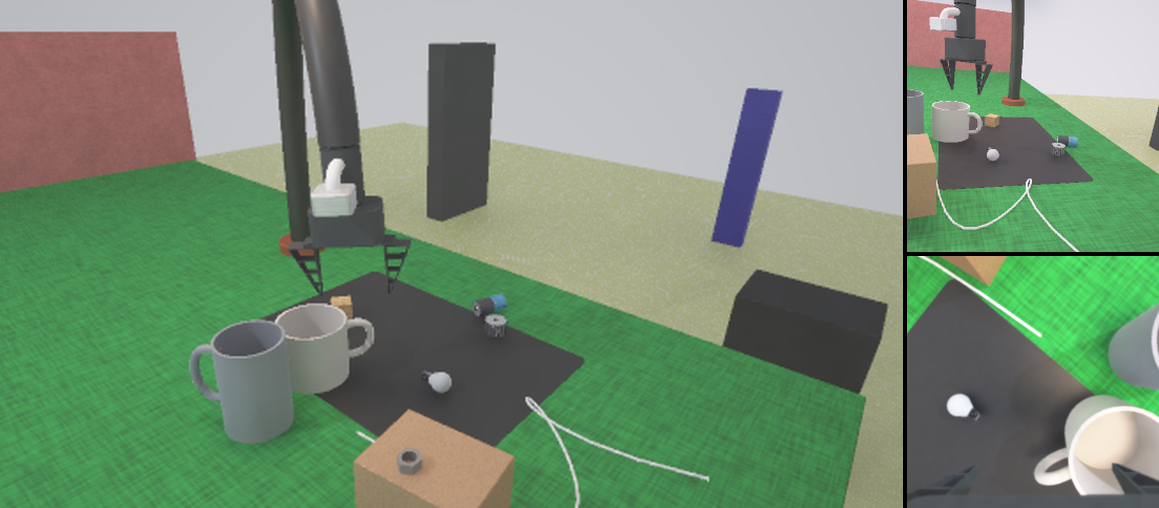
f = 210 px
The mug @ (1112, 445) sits 0.239 meters from the camera.
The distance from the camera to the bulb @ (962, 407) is 0.237 meters.
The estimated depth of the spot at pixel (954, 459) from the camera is 0.265 meters.
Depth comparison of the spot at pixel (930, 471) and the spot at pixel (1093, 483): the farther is the spot at pixel (930, 471).
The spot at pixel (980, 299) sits 0.251 meters from the camera.
